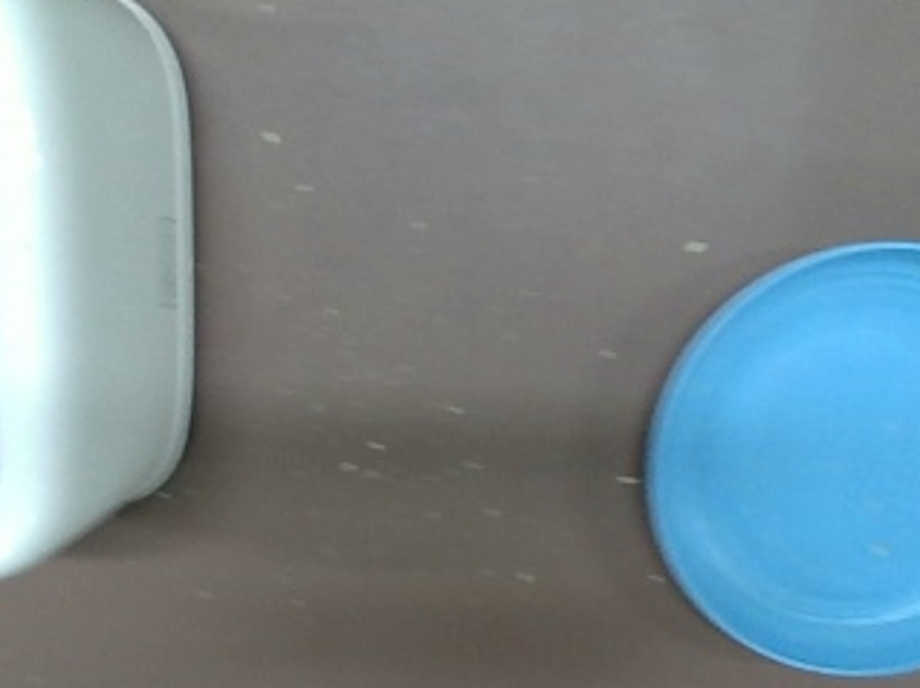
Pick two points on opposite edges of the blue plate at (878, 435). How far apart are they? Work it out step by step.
True size ≈ 19.8 cm
Edge pixels: (876, 244), (876, 672)
Apparent size = 672 - 244 = 428 px
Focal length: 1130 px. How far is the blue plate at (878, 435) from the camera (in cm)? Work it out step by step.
Depth = focal length × true size / apparent size = 1130 × 19.8 / 428 = 52.3 cm
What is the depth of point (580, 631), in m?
0.55
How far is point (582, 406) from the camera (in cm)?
52.4
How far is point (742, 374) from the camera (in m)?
0.51
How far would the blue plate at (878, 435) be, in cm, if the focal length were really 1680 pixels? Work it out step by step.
Depth = focal length × true size / apparent size = 1680 × 19.8 / 428 = 77.7 cm
